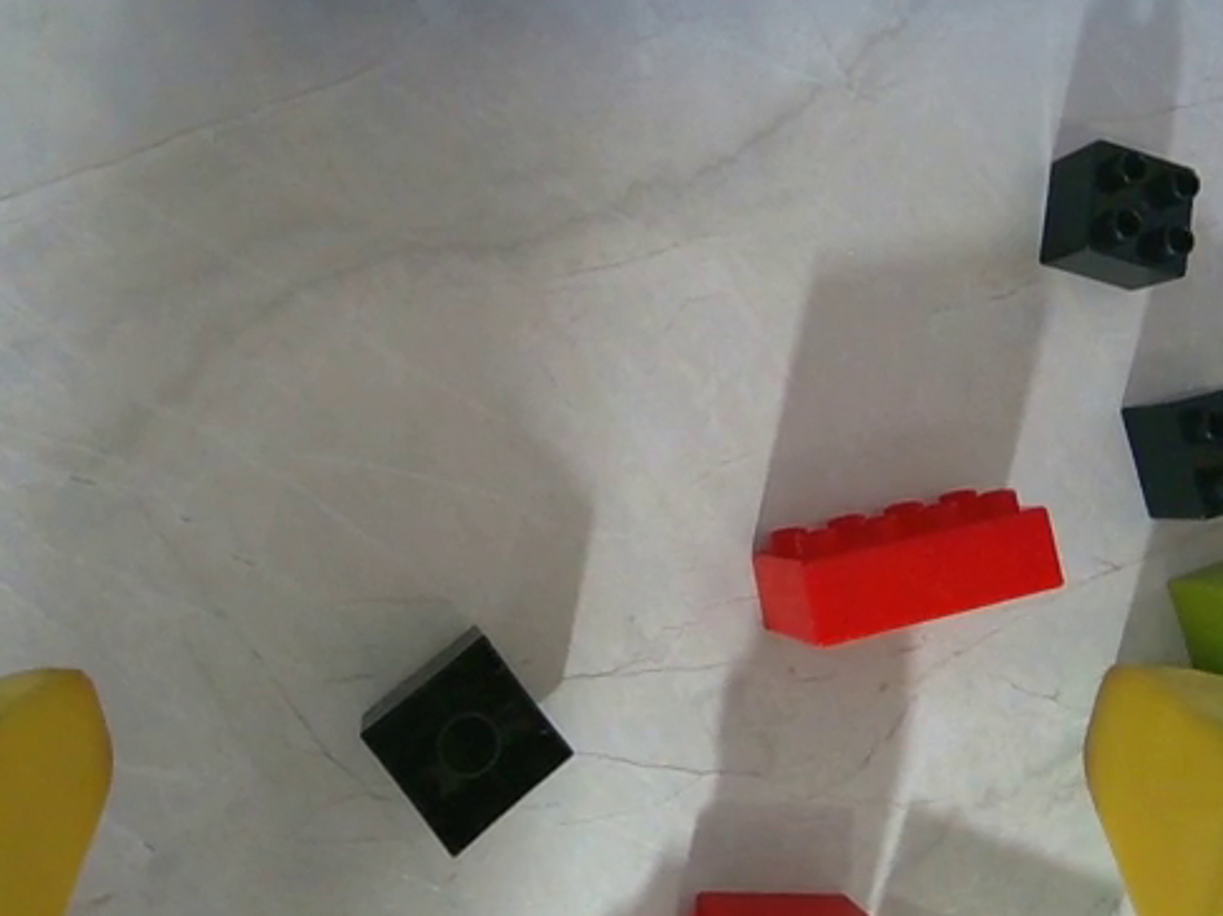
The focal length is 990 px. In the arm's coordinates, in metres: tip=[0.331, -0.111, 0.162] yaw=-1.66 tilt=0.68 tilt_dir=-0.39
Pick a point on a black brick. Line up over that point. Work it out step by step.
Black brick: pixel (466, 736)
Where the gripper would land: (450, 616)
Offset right in the picture ~ 0.002 m
Offset up in the picture ~ -0.023 m
Picture right, in the arm's axes = (cos(yaw), sin(yaw)) = (cos(-1.66), sin(-1.66)) = (-0.089, -0.996)
Picture up, in the arm's axes = (-sin(yaw), cos(yaw)) = (0.996, -0.089)
Move = offset right * picture right + offset up * picture up = 0.002 * (-0.089, -0.996) + (-0.023) * (0.996, -0.089) = (-0.023, 0.000) m
Target = tip + move = (0.331, -0.111) + (-0.023, 0.000) = (0.308, -0.111) m
Distance to move = sqrt((-0.023)**2 + 0.000**2) = 0.023 m
Lined up already (within 0.02 m)? 0.023 >= 0.02, so no
